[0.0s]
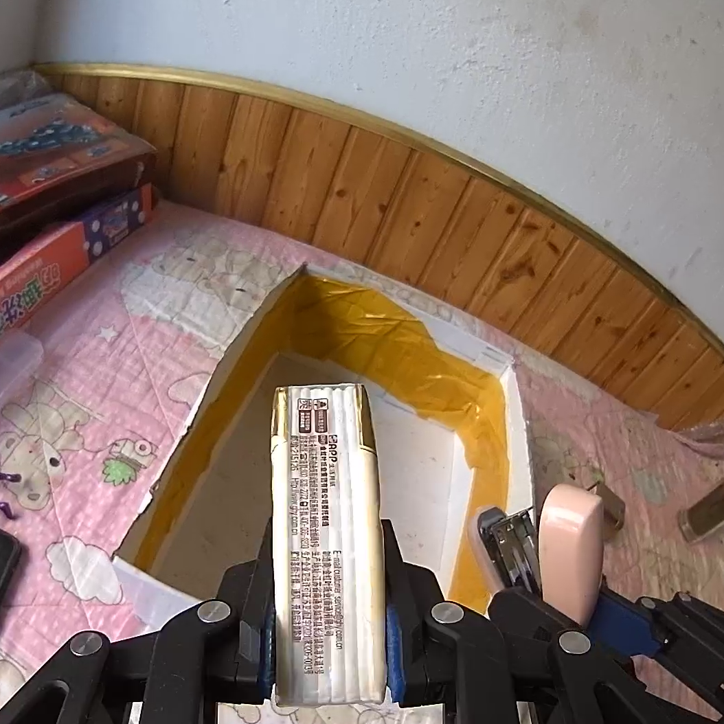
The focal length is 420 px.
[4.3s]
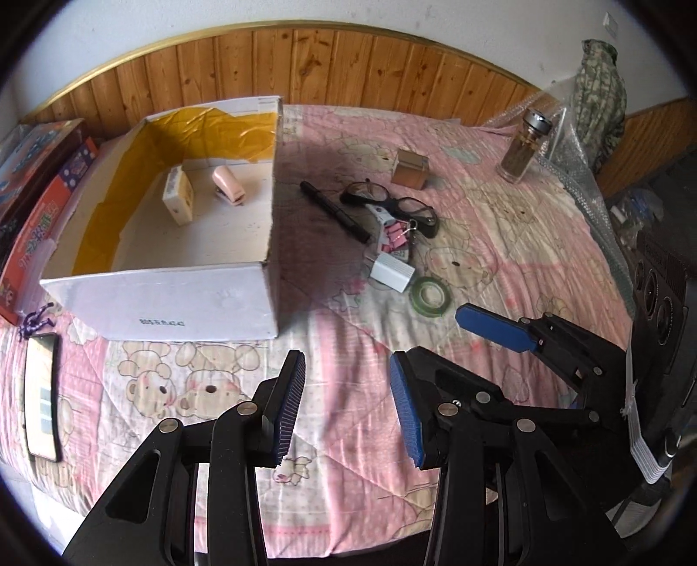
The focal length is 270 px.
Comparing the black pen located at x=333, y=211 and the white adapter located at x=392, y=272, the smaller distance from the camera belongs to the white adapter.
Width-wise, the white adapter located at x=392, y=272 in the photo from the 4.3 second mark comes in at 43 mm.
